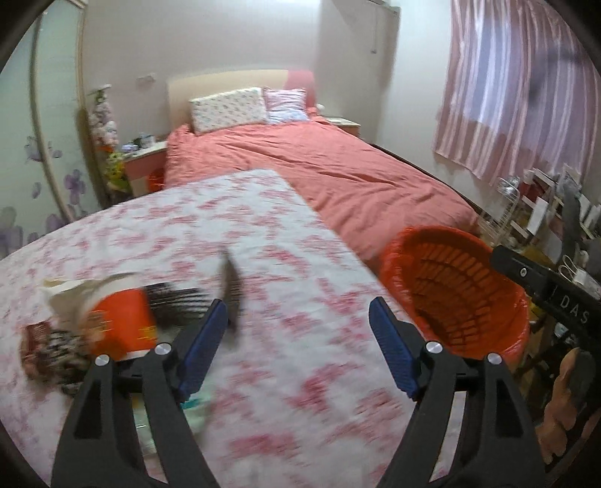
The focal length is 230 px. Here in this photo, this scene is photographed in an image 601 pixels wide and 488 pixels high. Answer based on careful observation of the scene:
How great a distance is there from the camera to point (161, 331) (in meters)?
0.16

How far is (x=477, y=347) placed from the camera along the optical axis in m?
0.31

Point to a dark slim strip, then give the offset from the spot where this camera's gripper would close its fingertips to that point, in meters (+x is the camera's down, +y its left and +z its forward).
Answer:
(230, 285), offset (0.008, 0.076, 0.114)

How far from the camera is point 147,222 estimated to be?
0.32m

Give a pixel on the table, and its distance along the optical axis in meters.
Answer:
(263, 263), 0.274 meters

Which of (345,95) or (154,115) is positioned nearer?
(154,115)

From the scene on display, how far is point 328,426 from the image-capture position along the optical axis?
0.14 m

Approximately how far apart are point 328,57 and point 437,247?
101.03 inches

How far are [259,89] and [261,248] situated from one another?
2.08 metres

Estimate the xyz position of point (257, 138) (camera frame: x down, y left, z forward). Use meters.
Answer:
(-0.791, 0.313, 1.550)

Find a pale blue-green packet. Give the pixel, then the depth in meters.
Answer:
(191, 407), 0.132 meters

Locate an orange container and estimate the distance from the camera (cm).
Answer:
(121, 326), 12.5 cm

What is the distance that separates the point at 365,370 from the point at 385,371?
19mm

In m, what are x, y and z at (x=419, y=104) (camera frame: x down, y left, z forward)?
(-1.667, -1.401, 2.083)

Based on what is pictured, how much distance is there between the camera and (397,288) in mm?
255

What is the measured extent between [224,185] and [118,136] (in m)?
2.05

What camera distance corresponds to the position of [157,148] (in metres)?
1.51

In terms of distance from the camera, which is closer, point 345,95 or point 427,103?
point 427,103

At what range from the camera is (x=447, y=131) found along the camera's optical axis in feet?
6.10

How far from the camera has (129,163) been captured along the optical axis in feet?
4.74

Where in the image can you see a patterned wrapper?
(48,353)

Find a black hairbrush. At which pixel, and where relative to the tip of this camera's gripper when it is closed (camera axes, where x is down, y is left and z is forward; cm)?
[177,304], offset (1.5, 10.4, 4.2)

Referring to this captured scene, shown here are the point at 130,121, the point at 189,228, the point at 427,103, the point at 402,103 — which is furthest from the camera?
the point at 402,103
